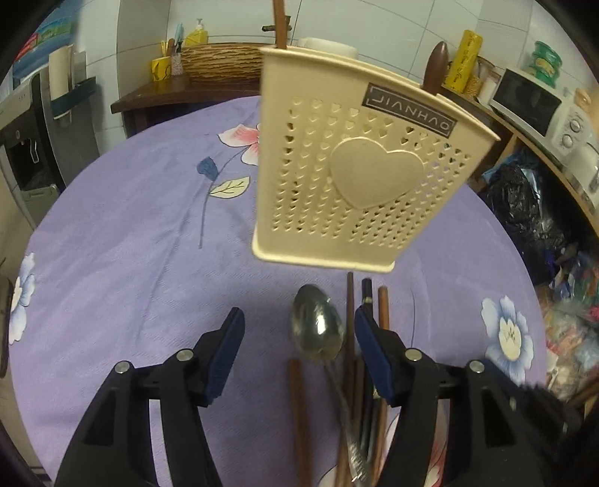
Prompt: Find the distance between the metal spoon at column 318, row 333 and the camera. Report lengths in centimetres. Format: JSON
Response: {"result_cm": 14.4}

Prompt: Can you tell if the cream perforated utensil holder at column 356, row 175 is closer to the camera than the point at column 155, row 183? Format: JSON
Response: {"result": true}

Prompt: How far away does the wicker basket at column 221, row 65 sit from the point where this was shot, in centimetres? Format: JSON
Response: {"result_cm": 46.9}

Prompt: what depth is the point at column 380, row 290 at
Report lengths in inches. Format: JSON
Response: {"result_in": 7.4}

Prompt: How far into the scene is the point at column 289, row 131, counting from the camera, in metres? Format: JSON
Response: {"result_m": 0.100}

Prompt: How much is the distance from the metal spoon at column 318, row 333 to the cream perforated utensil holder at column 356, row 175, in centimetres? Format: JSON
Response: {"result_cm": 10.0}

